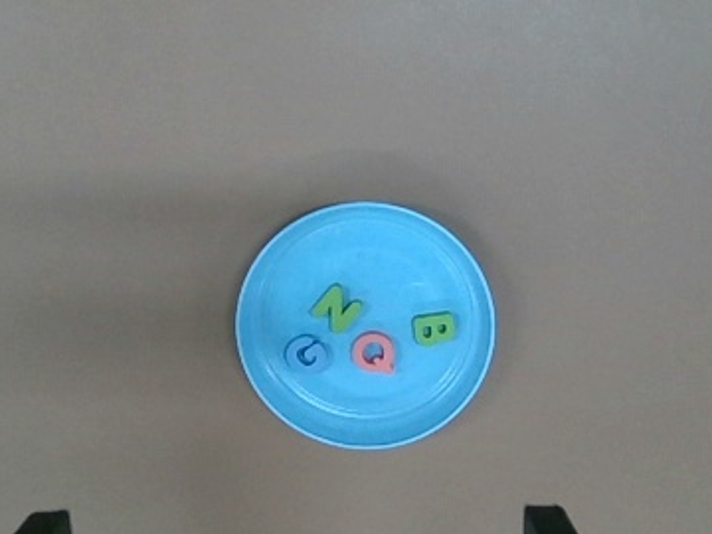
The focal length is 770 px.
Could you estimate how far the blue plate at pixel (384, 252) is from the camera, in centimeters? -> From the viewpoint of this photo, the blue plate at pixel (384, 252) is 59.1 cm away.
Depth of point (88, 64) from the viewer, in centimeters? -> In camera coordinates, point (88, 64) has a depth of 56.8 cm.
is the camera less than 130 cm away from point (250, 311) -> Yep.
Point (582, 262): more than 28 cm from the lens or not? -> Yep.
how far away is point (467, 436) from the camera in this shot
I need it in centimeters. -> In this image, the depth of point (467, 436) is roughly 62.7 cm.
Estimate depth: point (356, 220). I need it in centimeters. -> In this image, the depth of point (356, 220) is roughly 58.2 cm.
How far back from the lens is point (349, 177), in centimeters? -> The depth of point (349, 177) is 58.1 cm.
